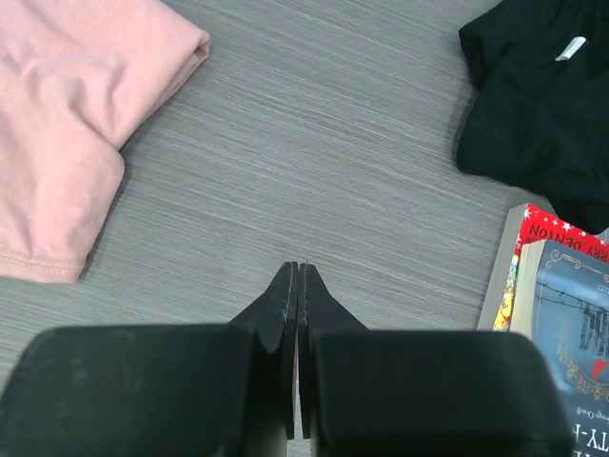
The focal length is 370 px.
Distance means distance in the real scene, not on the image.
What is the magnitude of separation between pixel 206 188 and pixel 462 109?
26.0 centimetres

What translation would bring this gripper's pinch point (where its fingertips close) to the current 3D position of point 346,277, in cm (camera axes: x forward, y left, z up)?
(16.3, -3.7, -2.3)

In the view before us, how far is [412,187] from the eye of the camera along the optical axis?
34.1 cm

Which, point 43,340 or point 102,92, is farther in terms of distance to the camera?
point 102,92

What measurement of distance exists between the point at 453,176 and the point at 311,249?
0.156 m

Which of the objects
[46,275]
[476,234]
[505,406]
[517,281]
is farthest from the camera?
[476,234]

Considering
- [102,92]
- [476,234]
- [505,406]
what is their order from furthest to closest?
[476,234], [102,92], [505,406]

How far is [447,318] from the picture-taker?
323 mm

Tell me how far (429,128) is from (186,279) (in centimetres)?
26.1

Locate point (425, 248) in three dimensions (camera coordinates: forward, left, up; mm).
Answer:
(332, -107, -18)

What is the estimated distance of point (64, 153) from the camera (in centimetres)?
26.3

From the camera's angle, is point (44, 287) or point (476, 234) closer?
point (44, 287)

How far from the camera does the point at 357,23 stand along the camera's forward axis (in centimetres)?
36.4

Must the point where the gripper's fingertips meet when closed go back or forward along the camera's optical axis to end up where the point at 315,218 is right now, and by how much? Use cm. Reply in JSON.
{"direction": "forward", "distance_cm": 16.8}

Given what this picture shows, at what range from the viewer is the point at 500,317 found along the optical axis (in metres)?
0.309

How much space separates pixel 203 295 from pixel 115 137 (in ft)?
0.441

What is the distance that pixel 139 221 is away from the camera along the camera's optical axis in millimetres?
290

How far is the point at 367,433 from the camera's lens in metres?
0.030

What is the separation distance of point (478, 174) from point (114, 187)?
31.2cm

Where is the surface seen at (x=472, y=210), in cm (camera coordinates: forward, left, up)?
(34.8, -15.6, 1.6)

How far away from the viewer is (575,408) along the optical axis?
28.6 centimetres

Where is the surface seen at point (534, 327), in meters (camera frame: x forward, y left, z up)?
(0.290, -0.179, -0.078)

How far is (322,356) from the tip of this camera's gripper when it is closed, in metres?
0.112

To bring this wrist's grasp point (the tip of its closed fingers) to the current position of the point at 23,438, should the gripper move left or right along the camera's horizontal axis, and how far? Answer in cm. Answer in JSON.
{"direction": "left", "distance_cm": 2.0}

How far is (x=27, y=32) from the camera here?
0.277 m

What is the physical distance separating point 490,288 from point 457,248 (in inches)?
1.79

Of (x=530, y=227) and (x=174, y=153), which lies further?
(x=530, y=227)
